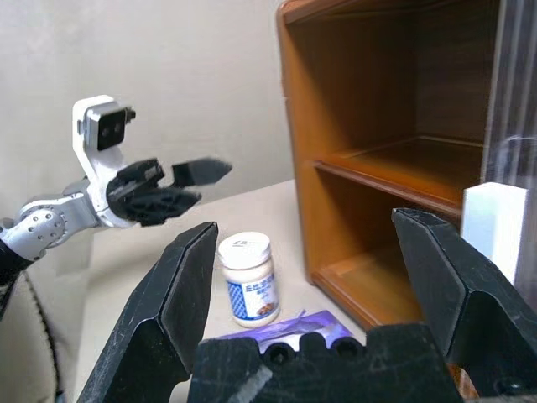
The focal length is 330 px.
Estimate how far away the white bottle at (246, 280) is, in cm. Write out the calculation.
Physical size ≈ 4.9 cm
Endpoints: (227, 283), (274, 276)
Apparent size = √((274 - 227)² + (283 - 276)²) = 48 px
Distance from the camera = focal length × physical size / apparent size = 330 × 4.9 / 48 = 33.7 cm
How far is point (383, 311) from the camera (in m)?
0.321
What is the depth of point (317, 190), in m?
0.365
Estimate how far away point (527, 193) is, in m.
0.143
